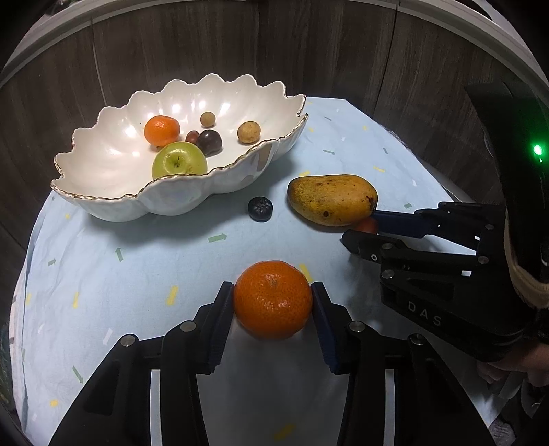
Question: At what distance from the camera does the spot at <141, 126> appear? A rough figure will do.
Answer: Depth: 9 in.

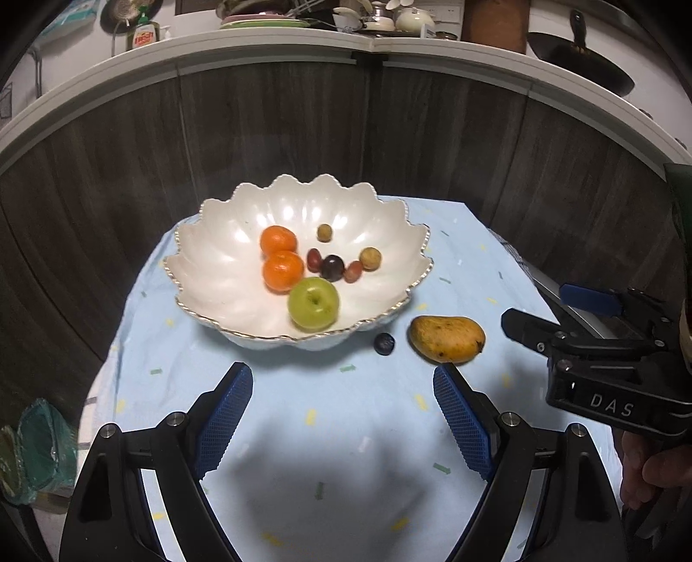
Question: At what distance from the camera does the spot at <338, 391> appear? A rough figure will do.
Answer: Depth: 9 in.

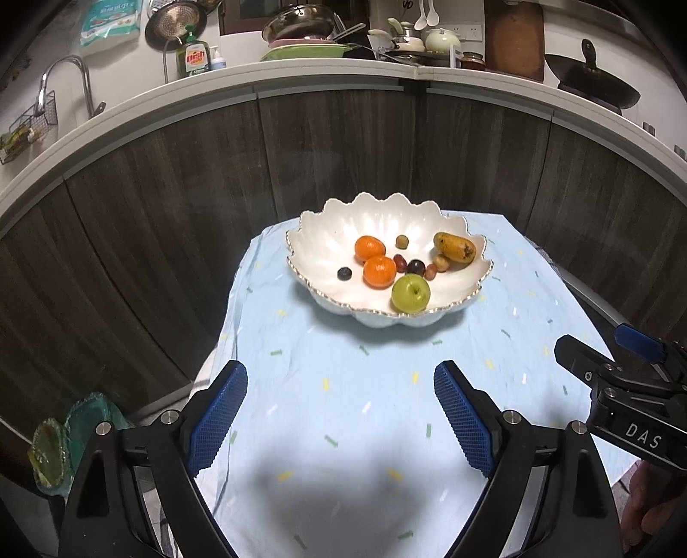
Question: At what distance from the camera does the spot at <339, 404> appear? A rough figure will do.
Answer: Depth: 10 in.

